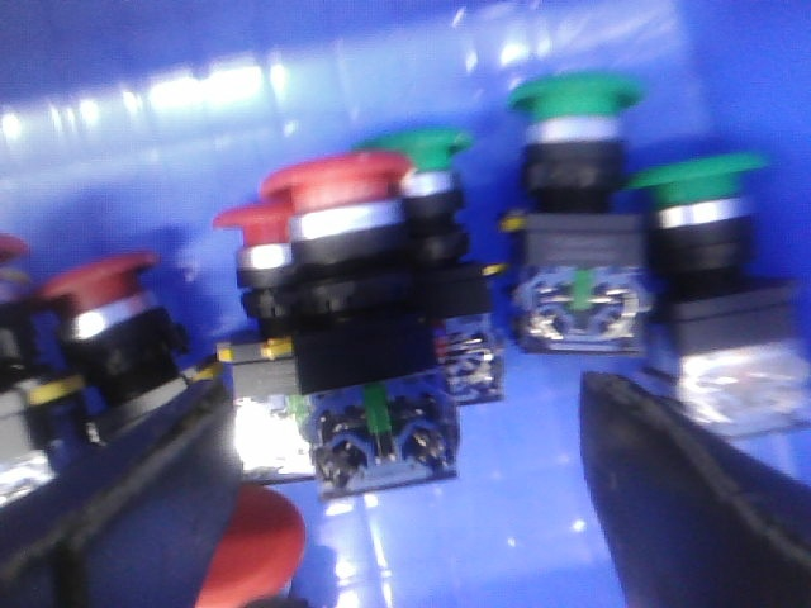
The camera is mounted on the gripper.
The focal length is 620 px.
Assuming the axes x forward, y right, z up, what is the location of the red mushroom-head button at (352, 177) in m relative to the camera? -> (0.145, -0.013, 0.023)
